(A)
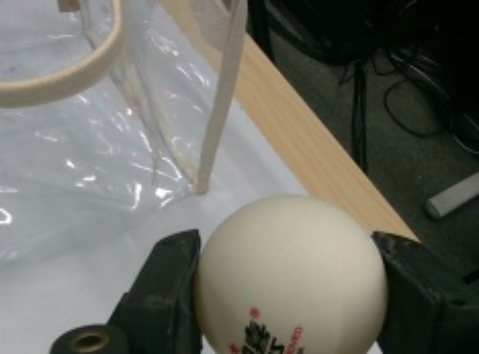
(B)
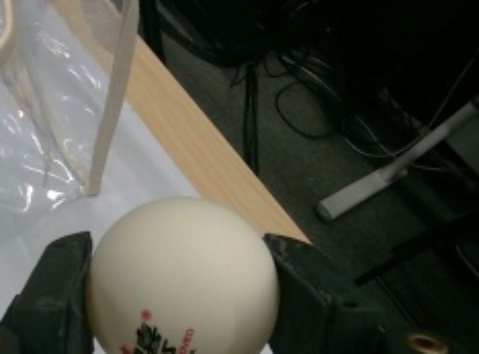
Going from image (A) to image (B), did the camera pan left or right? right
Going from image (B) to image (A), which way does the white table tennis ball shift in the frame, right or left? right
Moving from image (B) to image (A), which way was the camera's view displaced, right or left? left
